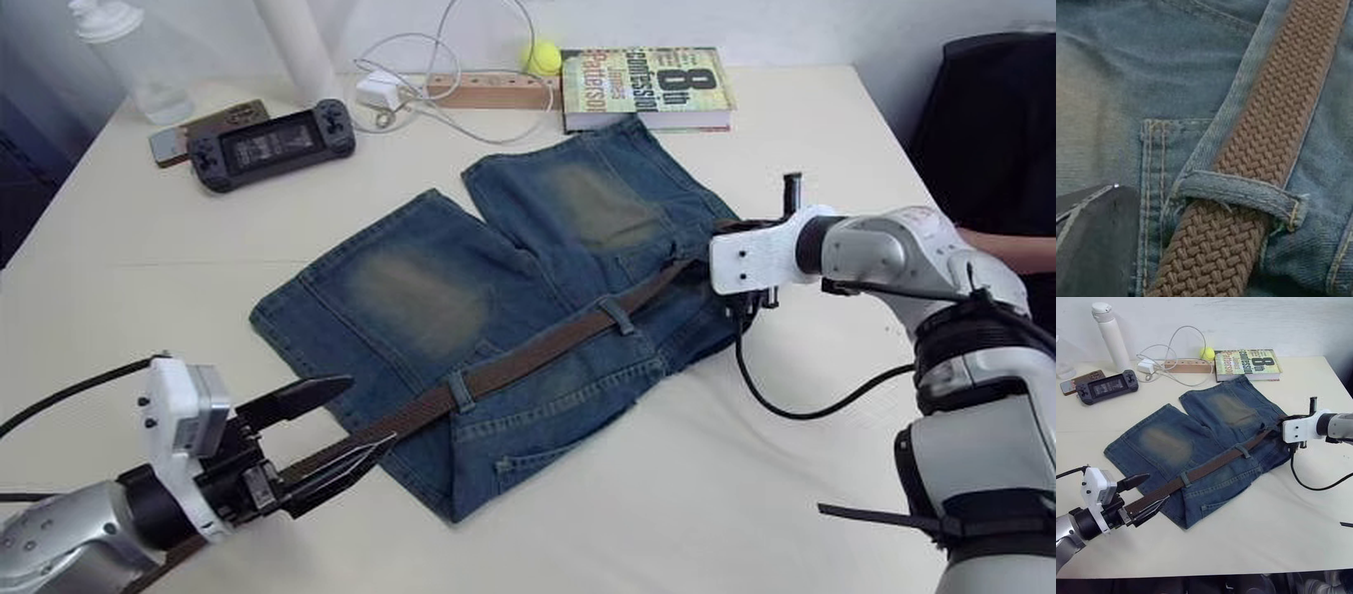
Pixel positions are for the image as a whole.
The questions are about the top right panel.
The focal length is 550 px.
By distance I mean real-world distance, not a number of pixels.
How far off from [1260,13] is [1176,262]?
163 millimetres

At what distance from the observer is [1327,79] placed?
227 mm

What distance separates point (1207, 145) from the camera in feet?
0.668

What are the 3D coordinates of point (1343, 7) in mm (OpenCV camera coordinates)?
(64, -65, 253)

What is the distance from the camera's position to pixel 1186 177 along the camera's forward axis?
0.605ft

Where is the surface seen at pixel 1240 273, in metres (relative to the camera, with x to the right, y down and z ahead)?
(0.011, 0.036, 0.157)

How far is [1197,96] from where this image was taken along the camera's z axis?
0.786 ft

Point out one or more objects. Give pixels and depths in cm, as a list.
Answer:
- strap [1249,219]: 17.1 cm

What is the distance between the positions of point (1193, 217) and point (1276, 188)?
28mm

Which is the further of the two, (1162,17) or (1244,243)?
(1162,17)

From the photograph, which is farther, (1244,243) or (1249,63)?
(1249,63)

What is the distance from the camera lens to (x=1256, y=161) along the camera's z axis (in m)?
0.187

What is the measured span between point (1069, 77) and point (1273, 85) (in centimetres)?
8.6

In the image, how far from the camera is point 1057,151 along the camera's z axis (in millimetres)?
216

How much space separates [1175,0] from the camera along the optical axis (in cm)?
28.1

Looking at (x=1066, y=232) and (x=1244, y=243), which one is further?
(x=1244, y=243)

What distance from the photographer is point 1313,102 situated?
0.212m

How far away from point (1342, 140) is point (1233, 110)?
4.4 cm
